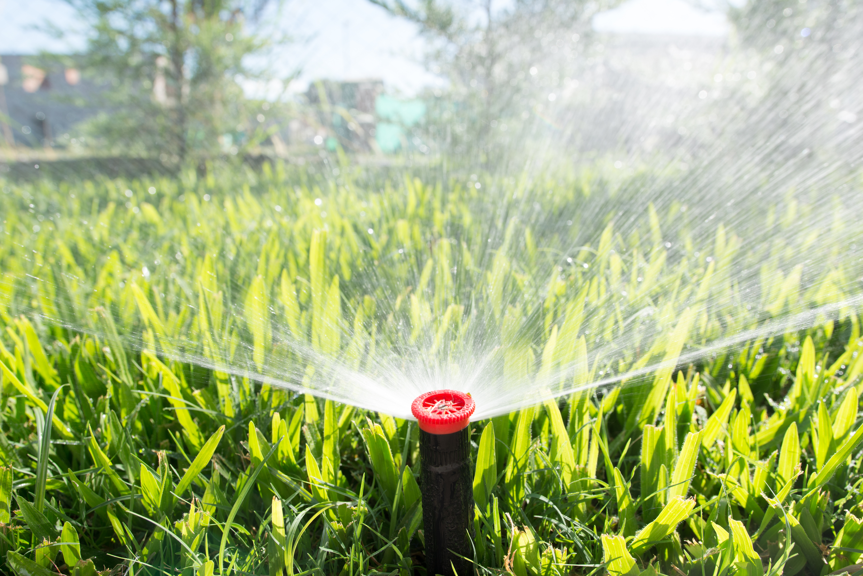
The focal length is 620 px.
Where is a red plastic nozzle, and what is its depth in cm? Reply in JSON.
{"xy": [443, 411], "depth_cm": 20.5}
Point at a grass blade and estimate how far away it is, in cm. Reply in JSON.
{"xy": [45, 453], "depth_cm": 26.2}
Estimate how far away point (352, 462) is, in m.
0.320
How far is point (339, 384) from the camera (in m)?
0.308
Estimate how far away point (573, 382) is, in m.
0.303
